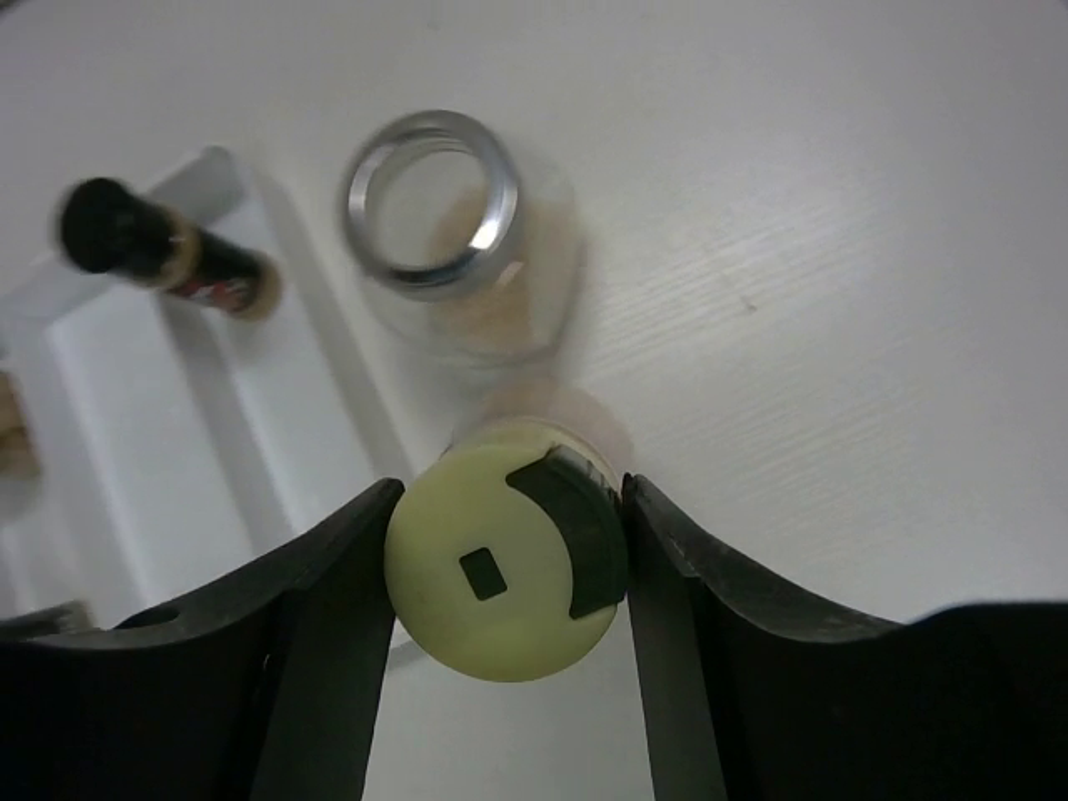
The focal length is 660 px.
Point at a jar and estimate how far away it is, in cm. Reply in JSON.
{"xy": [506, 543], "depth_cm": 11.9}
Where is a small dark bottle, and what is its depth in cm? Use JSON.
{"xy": [130, 237], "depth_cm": 26.5}
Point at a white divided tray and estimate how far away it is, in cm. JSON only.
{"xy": [197, 434], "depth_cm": 36.1}
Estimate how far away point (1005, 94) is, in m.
0.291
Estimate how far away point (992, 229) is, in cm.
28.8
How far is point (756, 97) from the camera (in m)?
0.314
